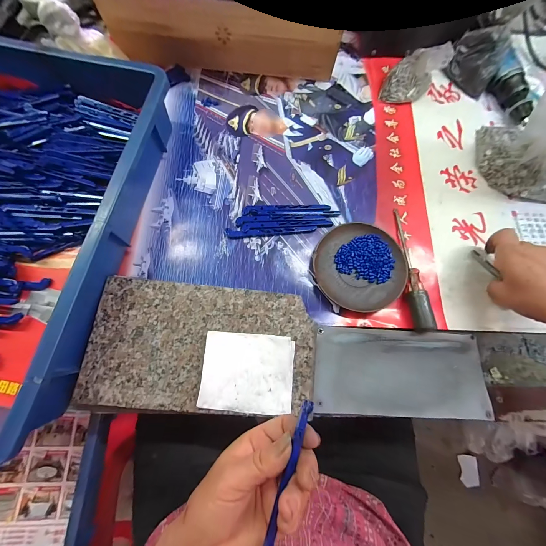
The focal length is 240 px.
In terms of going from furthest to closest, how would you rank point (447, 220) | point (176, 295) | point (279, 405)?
point (447, 220)
point (176, 295)
point (279, 405)

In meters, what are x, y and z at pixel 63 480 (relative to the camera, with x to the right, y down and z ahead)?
(-0.330, 0.327, 0.387)

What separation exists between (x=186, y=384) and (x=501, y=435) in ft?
3.667

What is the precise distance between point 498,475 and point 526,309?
985 millimetres

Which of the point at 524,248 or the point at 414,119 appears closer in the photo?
the point at 524,248

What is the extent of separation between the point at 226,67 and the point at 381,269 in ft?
1.327

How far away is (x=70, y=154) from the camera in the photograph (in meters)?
0.312

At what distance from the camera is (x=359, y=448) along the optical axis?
427 mm

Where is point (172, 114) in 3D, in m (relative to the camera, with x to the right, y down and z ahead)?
(-0.155, -0.244, 0.378)

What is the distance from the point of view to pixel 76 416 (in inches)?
16.03

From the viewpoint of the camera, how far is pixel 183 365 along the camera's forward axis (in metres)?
0.262

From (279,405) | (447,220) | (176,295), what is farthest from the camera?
(447,220)

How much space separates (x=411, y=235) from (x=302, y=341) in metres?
0.217

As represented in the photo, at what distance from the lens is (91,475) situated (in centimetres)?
34.6

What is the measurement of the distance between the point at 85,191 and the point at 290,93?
1.118 feet

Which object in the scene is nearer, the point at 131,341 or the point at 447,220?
the point at 131,341

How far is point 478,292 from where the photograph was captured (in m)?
0.324

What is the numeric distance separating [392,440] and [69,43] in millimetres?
754

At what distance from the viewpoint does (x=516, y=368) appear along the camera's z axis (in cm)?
29.8

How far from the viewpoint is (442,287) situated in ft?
1.051

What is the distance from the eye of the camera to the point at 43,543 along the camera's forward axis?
36.4cm

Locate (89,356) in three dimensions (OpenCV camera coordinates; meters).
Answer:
(-0.194, 0.089, 0.259)
